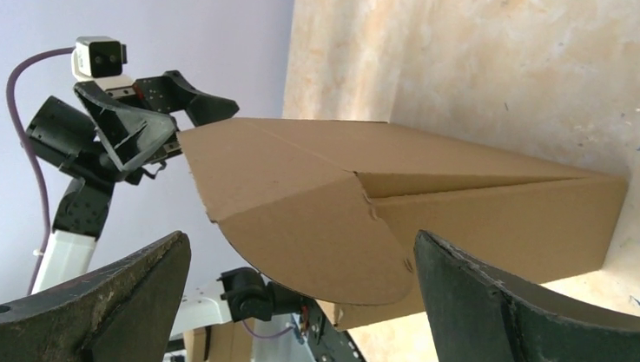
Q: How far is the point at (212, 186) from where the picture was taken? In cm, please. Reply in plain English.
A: In camera coordinates, the point at (212, 186) has a depth of 15.7 cm.
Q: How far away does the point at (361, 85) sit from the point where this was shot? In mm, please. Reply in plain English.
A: From the viewpoint of this photo, the point at (361, 85) is 513 mm away.
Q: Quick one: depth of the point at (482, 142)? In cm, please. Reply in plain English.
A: The point at (482, 142) is at a depth of 32.4 cm.
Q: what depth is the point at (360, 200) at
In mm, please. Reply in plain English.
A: The point at (360, 200) is at a depth of 143 mm.
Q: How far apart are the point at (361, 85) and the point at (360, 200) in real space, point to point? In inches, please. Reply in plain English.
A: Taking depth into account, the point at (361, 85) and the point at (360, 200) are 15.6 in apart.
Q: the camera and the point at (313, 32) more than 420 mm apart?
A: yes
